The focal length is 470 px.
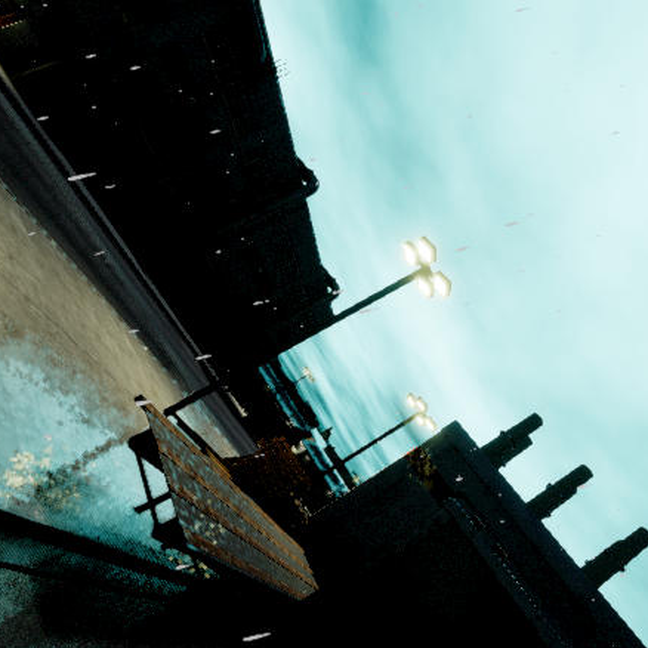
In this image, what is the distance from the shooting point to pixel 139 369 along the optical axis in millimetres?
15332

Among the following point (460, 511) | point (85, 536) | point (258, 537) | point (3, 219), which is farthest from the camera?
point (3, 219)

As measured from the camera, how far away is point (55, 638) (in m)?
4.78

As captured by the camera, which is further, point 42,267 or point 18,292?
point 42,267

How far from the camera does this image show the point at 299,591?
1011cm

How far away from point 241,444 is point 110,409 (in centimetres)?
2736

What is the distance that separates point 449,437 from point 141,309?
17.7 meters

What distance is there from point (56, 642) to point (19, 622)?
0.51 metres

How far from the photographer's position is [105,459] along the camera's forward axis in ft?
26.9

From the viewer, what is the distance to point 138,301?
27.6 meters

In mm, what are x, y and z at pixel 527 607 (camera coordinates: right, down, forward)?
(1628, 2269, 3398)

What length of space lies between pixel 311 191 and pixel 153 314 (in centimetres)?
1782

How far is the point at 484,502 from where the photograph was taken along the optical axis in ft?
71.3

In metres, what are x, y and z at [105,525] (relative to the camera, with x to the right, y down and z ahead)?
(-3.02, 2.86, 6.68)

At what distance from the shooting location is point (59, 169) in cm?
2836

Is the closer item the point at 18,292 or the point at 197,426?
the point at 18,292

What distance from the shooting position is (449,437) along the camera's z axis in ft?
78.2

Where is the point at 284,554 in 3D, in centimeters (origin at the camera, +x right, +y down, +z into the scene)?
(-89, 543, 1068)

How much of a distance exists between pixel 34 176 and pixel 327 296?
34.2 meters

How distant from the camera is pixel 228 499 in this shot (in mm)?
7919

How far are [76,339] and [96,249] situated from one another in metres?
14.9

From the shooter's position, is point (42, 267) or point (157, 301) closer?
point (42, 267)

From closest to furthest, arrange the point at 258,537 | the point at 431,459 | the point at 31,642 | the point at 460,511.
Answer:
the point at 460,511, the point at 31,642, the point at 258,537, the point at 431,459
